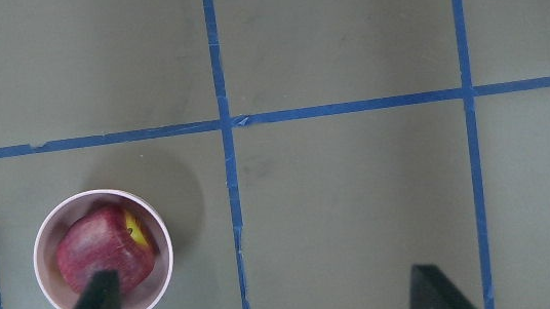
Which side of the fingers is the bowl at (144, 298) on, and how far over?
0.088 meters to the left.

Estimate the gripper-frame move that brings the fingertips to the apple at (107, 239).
0.115 meters to the left, 0.078 meters down, 0.233 meters forward.

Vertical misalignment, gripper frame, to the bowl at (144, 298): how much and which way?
0.138 meters down.

